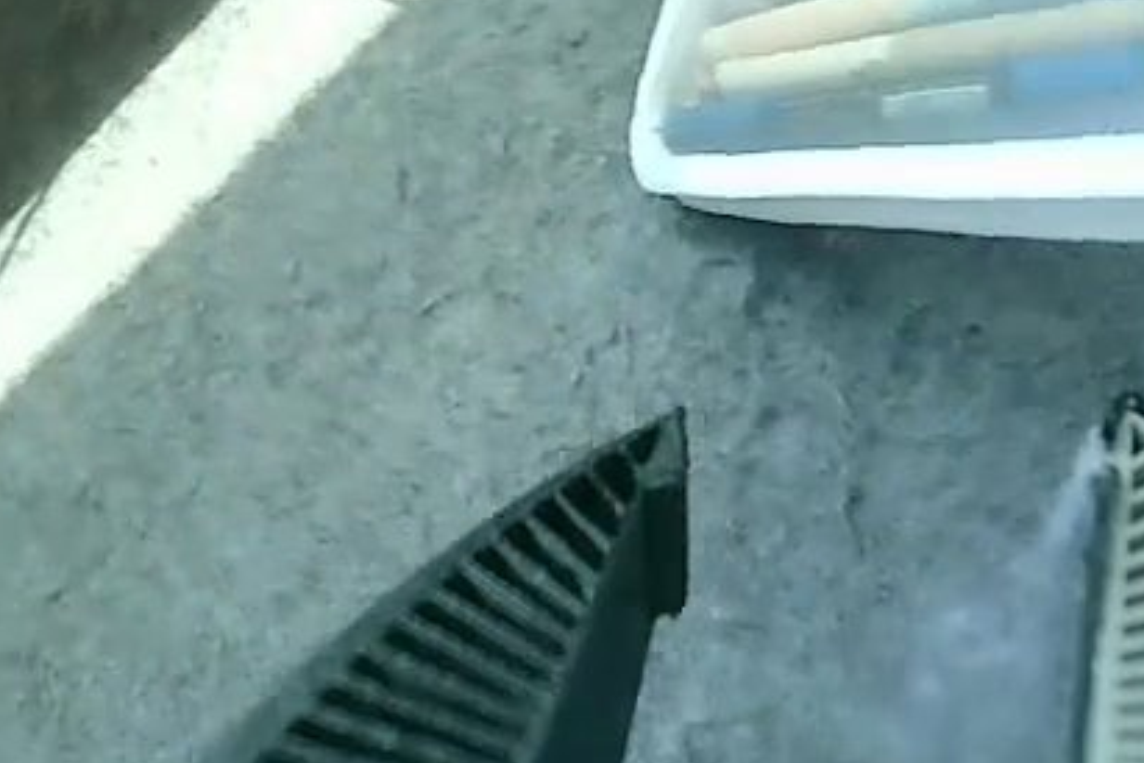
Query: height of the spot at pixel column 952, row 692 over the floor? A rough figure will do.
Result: Its height is 0 centimeters.
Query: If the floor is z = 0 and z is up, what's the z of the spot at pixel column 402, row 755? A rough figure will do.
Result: It's 23 centimeters up.
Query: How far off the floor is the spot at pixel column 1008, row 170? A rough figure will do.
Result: It's 10 centimeters up.
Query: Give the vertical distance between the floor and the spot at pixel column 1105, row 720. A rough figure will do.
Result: Its height is 22 centimeters.
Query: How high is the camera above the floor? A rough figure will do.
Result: It's 31 centimeters up.
